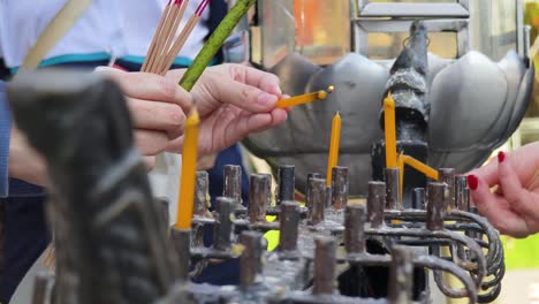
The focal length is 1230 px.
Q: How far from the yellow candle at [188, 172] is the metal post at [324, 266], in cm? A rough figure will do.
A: about 15 centimetres
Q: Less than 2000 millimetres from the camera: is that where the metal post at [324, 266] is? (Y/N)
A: Y
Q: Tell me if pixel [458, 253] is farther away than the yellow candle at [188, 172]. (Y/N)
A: Y
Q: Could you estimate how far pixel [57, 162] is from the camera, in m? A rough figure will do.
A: about 0.87 metres
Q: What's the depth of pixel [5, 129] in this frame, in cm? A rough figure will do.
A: about 165 centimetres
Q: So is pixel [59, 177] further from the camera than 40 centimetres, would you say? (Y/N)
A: Y
